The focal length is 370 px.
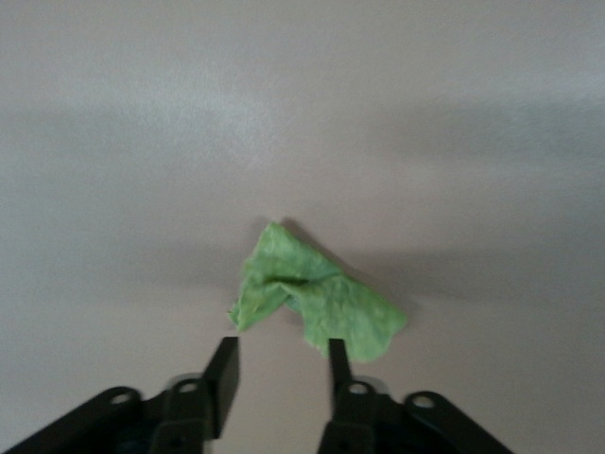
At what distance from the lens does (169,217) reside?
0.871 feet

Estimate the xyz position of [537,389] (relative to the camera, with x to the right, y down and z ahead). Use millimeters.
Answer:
(168, 114, 263)

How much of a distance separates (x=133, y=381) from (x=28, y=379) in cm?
10.5

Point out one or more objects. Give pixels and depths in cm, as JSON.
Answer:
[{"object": "lettuce", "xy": [312, 297], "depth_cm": 24.4}]

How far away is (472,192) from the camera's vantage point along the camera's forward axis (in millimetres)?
231

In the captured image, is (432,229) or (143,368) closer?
(432,229)

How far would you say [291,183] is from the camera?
246 mm

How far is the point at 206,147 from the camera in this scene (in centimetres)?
24.7

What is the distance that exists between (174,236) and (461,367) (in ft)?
0.760

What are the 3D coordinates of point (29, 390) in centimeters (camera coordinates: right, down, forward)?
(-25.3, 14.6, 33.4)

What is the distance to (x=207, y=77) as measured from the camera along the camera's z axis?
0.235 m

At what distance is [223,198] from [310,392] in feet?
0.550

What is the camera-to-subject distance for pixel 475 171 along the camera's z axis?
0.747 feet

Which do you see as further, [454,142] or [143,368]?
[143,368]

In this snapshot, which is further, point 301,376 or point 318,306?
point 301,376

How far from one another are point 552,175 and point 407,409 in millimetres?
188

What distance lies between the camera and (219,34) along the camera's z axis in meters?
0.226

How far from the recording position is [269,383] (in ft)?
0.966
